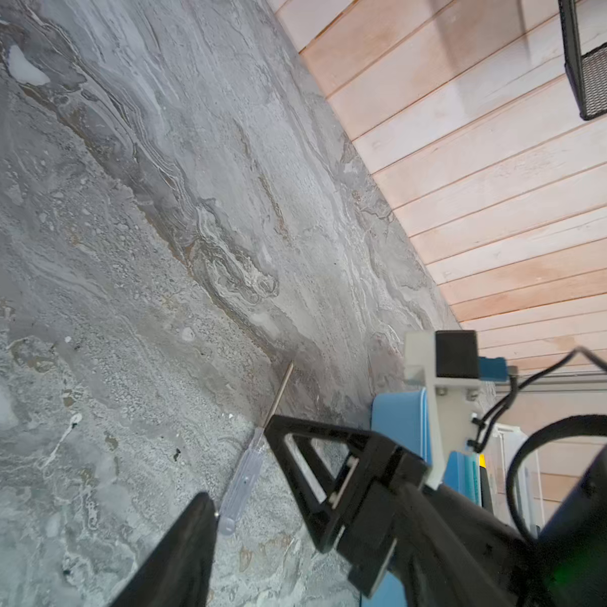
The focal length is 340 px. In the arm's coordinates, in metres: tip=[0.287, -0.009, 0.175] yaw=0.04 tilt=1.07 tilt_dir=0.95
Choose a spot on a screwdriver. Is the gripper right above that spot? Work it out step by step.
Screwdriver: pixel (249, 466)
Going straight down, the gripper lands at: (91, 468)
Gap right in the picture: about 0.118 m
Gap up in the picture: about -0.009 m
Picture right, in the arm's axes = (cos(yaw), sin(yaw)) = (cos(0.04), sin(0.04)) = (0.999, 0.040)
Picture up, in the arm's axes = (-sin(yaw), cos(yaw)) = (-0.040, 0.999)
Move = gap right * picture right + gap up * picture up = 0.118 * (0.999, 0.040) + (-0.009) * (-0.040, 0.999) = (0.118, -0.004) m
Goal = tip + move = (0.287, -0.009) + (0.118, -0.004) = (0.405, -0.013) m
Distance to move = sqrt(0.118^2 + (-0.004)^2) = 0.118 m
Lined up (within 0.02 m)? 0.118 >= 0.02, so no
